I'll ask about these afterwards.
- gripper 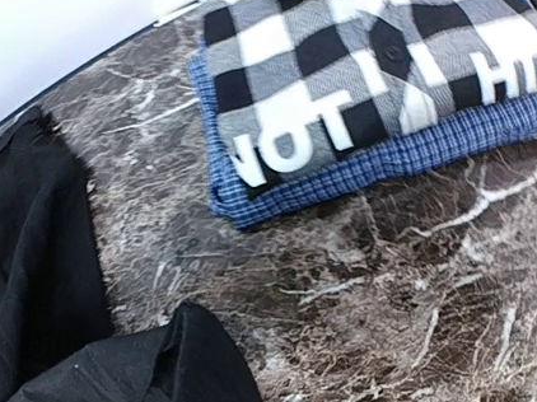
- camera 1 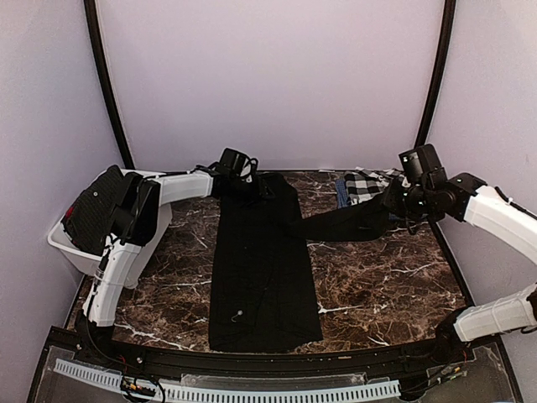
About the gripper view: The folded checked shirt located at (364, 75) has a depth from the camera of 27 cm.
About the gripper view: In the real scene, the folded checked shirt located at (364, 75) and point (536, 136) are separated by 14 cm, point to point.
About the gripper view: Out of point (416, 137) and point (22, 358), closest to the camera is point (416, 137).
